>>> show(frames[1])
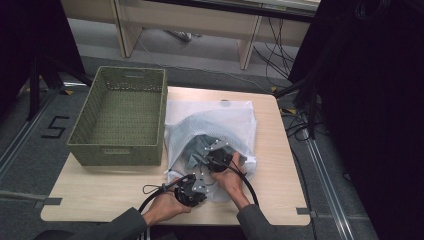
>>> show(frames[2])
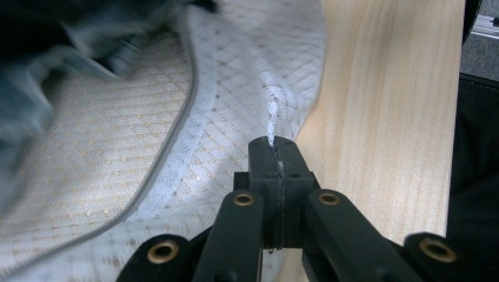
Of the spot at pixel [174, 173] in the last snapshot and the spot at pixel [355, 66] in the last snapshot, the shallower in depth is the spot at pixel [174, 173] in the last snapshot.
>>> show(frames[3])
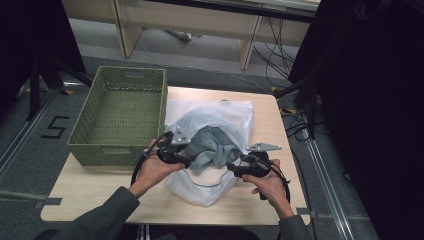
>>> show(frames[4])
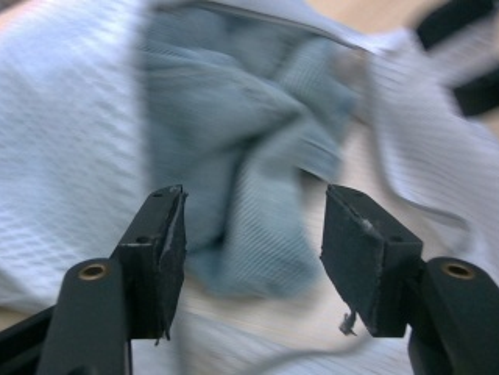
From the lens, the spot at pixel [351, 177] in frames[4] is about 24 cm away.
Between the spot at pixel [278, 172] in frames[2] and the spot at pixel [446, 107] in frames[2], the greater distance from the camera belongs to the spot at pixel [446, 107] in frames[2].
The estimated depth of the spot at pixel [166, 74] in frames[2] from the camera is 12 cm.
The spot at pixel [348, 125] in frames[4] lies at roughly 26 cm from the camera.
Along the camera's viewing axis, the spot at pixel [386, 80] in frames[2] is 12 cm out.
